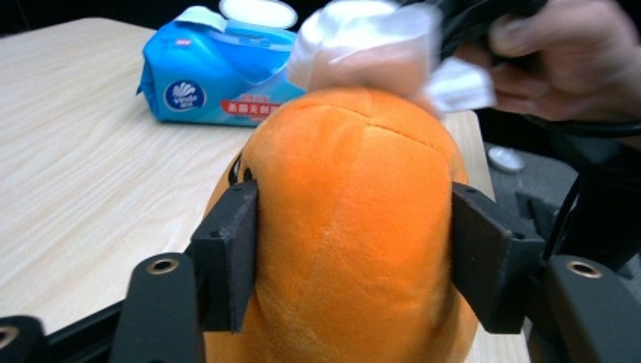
- What is the distance between the camera and the wipe seen at column 363, row 38?
- ~4.2 inches
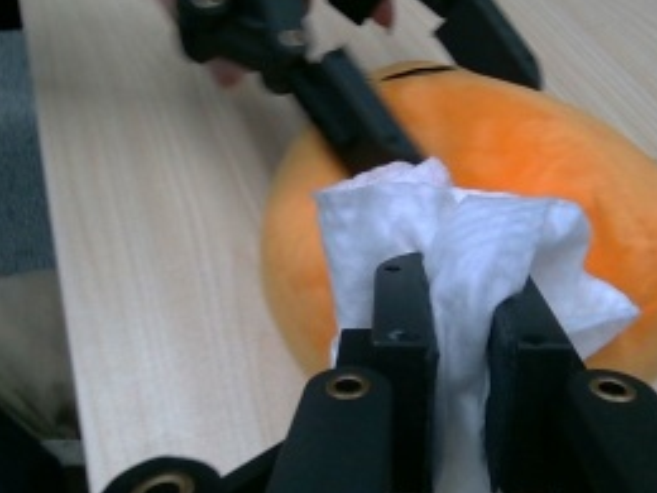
- What is the distance between the camera and the spot at column 200, row 87?
- ~11.9 inches
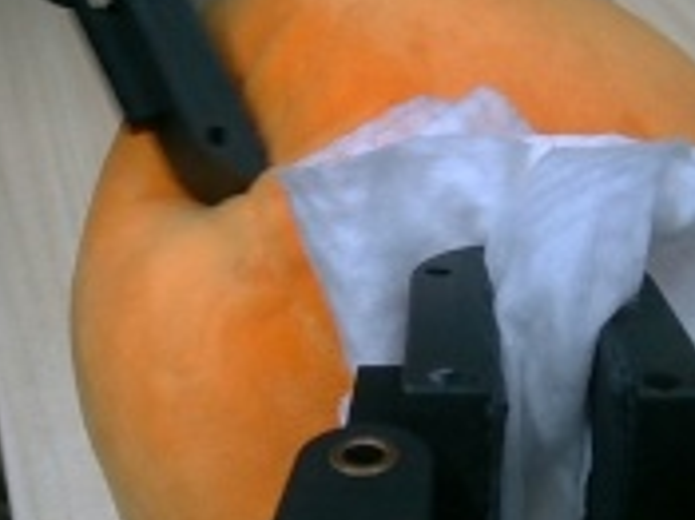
- What is the distance between the camera and the spot at column 383, row 172?
- ~3.8 inches
